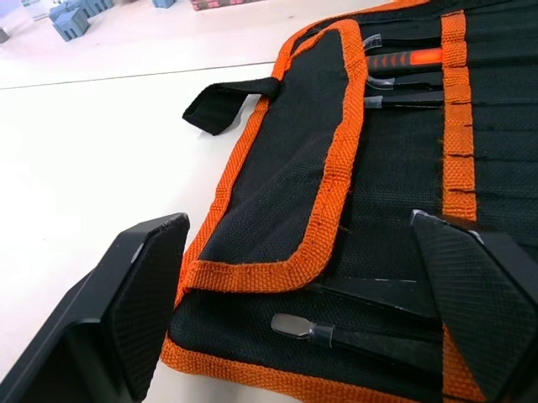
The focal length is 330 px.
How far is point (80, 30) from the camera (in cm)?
36.7
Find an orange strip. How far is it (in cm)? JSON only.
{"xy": [460, 385], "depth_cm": 7.4}
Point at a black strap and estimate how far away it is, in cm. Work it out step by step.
Location: (212, 112)
Edges: (192, 123), (263, 78)
Span in the image = sqrt((263 - 192)^2 + (123 - 78)^2) = 84 px
Actual span ≈ 4.6 cm
Distance from the camera = focal length * actual span / span in the image = 330 * 4.6 / 84 = 18.1 cm
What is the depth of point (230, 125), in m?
0.17
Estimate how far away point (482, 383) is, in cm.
7.0
